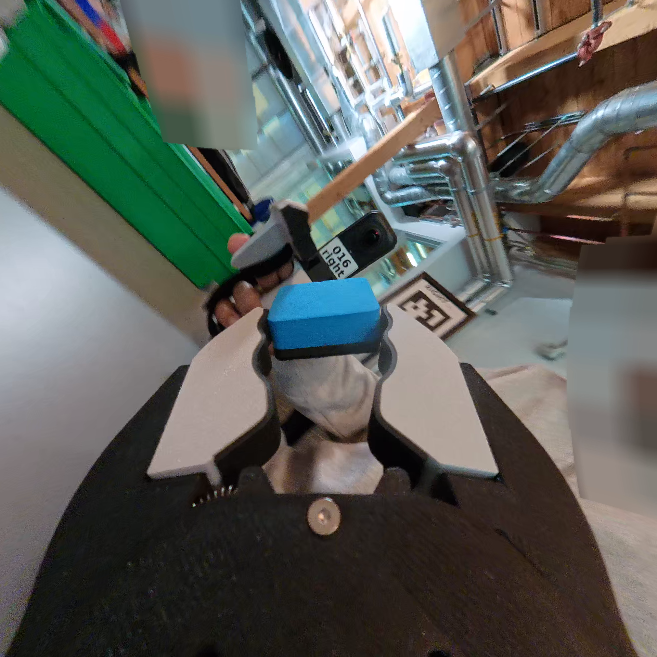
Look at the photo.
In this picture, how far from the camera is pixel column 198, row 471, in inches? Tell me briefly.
Pixel column 198, row 471 sits 2.4 in from the camera.
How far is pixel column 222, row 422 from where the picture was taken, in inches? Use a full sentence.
Pixel column 222, row 422 lies at roughly 2.8 in from the camera.
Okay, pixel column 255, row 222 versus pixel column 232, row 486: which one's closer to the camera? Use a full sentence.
For pixel column 255, row 222 versus pixel column 232, row 486, closer to the camera is pixel column 232, row 486.
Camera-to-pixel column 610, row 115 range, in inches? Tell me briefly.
Pixel column 610, row 115 sits 59.1 in from the camera.
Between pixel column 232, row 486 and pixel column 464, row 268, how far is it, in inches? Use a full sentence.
From pixel column 464, row 268 to pixel column 232, row 486 it is 147.8 in.
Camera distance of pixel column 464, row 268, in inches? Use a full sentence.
From where the picture was taken, pixel column 464, row 268 is about 131.4 in away.
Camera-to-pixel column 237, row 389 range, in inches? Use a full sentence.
The camera sees pixel column 237, row 389 at a depth of 3.2 in.
